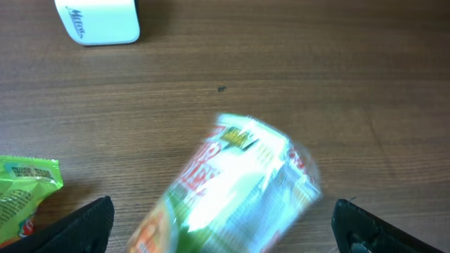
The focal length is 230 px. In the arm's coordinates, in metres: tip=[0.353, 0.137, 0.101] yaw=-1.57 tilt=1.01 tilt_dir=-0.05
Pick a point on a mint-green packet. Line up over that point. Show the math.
Mint-green packet: pixel (30, 175)
Going straight down, the gripper lands at: (217, 225)
Error right in the image ≈ -0.145 m
Error up in the image ≈ 0.041 m
Image right, in the arm's axes = (cos(yaw), sin(yaw)) = (cos(-1.57), sin(-1.57)) = (0.001, -1.000)
Image up, in the arm's axes = (-sin(yaw), cos(yaw)) = (1.000, 0.001)
Move = error right × image right + error up × image up = -0.145 × (0.001, -1.000) + 0.041 × (1.000, 0.001) = (0.041, 0.145) m
New position = tip + move = (0.353, 0.137) + (0.041, 0.145) = (0.394, 0.282) m
Distance to move = √(0.041² + 0.145²) = 0.151 m
Already lined up (within 0.02 m)? 0.151 ≥ 0.02, so no
